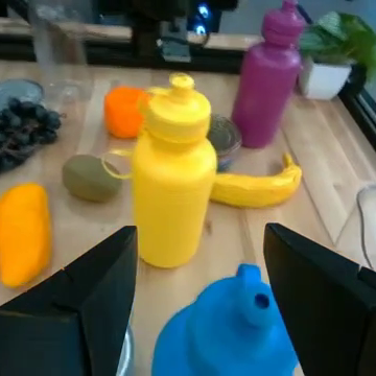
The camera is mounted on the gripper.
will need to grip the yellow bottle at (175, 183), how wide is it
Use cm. 6.9
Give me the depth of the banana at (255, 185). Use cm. 40.3
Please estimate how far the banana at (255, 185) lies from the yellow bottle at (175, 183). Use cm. 16.7
